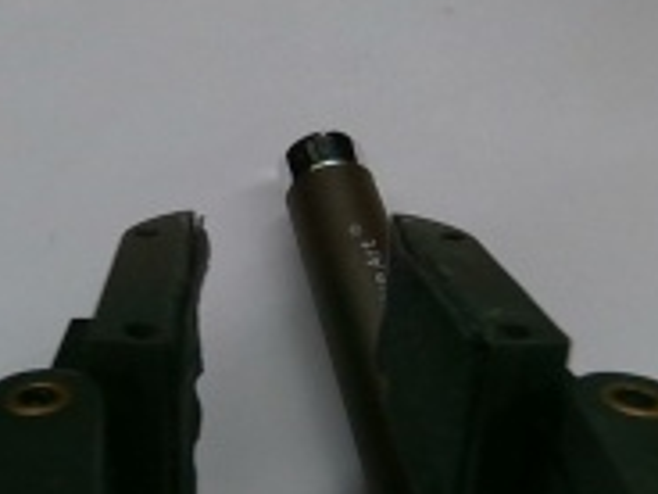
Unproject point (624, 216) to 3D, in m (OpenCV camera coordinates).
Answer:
(0.064, -0.006, 0.178)

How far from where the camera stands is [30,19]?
0.21 metres

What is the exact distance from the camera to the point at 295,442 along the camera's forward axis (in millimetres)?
144

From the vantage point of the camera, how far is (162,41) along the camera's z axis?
20.6 centimetres

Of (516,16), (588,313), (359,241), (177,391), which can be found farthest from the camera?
(516,16)

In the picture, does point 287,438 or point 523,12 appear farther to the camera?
point 523,12

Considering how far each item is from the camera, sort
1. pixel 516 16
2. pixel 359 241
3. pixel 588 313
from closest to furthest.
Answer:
pixel 359 241, pixel 588 313, pixel 516 16

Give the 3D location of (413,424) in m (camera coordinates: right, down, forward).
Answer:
(0.009, 0.020, 0.090)

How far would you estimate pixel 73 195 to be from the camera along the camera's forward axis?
175mm

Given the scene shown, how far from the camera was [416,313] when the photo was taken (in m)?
0.09

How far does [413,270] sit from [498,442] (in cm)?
2.3

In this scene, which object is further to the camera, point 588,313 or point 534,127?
point 534,127

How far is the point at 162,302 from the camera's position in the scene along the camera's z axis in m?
0.08

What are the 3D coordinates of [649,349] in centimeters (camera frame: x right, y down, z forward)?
(6.2, 2.0, 15.9)

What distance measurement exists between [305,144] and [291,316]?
36 millimetres

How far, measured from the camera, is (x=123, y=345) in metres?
0.07

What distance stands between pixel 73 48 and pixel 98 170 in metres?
0.04

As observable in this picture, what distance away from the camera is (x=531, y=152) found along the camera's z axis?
0.19 metres

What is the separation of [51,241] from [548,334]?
122 millimetres

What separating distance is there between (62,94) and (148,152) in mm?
32

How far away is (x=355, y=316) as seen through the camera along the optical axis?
0.443 ft

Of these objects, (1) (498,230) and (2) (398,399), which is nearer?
(2) (398,399)

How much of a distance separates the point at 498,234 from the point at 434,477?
0.10 m
